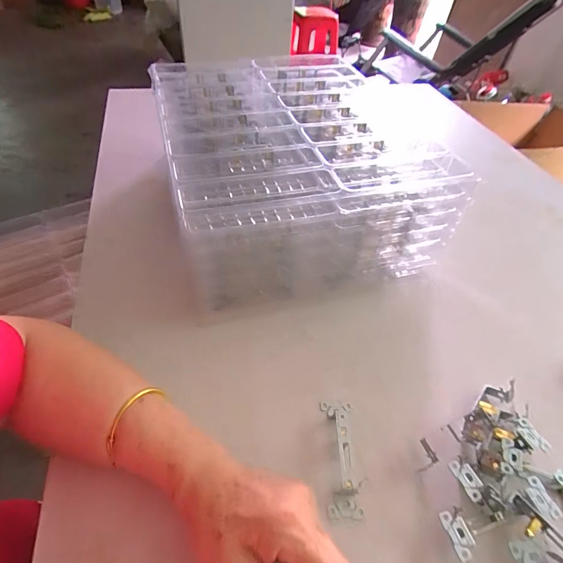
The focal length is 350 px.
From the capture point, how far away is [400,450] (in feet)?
1.146

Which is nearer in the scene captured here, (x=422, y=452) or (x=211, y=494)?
(x=211, y=494)

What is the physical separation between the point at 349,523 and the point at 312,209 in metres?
0.305

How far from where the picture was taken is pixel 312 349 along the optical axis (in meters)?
0.420

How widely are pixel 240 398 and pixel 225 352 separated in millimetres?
58

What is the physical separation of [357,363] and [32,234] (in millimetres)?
863

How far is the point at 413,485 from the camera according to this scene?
33.1 centimetres

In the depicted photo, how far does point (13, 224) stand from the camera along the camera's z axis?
0.887m

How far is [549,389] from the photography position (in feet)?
1.338

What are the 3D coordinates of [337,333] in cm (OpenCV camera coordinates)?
(6.8, 6.4, 42.6)

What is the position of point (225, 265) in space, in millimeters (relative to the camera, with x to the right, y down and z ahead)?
(-63, -18, 401)

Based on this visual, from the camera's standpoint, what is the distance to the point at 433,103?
115.7 centimetres

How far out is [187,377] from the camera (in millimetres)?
401

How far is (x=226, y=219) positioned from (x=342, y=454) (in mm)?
257

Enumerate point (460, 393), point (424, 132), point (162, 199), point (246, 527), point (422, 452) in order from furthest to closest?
point (424, 132) > point (162, 199) > point (460, 393) > point (422, 452) > point (246, 527)

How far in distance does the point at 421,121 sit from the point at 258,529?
1297 mm

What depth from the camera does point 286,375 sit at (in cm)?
40.0

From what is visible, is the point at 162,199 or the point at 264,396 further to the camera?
the point at 162,199

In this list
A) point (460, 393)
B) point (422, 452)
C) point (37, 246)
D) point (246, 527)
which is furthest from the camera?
point (37, 246)

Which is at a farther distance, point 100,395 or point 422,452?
point 422,452

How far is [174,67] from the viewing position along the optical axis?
58.5cm

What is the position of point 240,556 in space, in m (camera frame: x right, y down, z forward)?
(-0.026, 0.173, 0.221)

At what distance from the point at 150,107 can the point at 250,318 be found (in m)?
0.687
